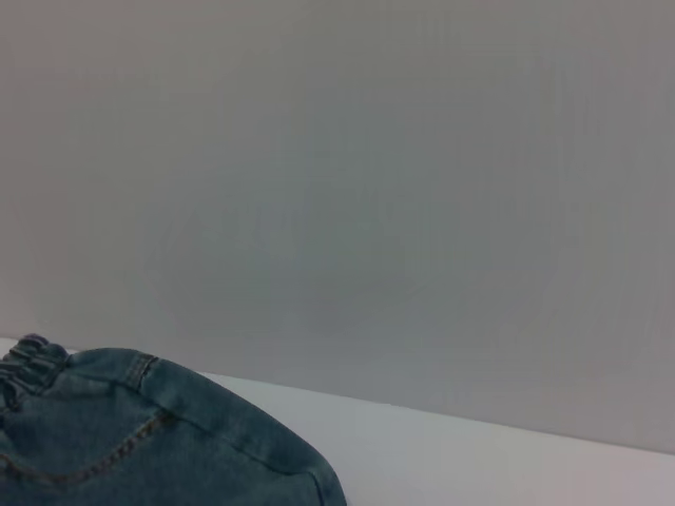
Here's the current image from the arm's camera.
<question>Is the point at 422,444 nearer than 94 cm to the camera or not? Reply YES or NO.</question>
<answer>YES</answer>
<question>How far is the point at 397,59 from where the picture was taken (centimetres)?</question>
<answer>36.3</answer>
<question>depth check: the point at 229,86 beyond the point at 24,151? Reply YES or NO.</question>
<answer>NO</answer>
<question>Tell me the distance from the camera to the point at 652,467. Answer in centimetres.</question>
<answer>39.1</answer>
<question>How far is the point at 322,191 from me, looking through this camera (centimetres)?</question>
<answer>41.0</answer>
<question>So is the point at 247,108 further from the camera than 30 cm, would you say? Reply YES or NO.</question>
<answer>YES</answer>
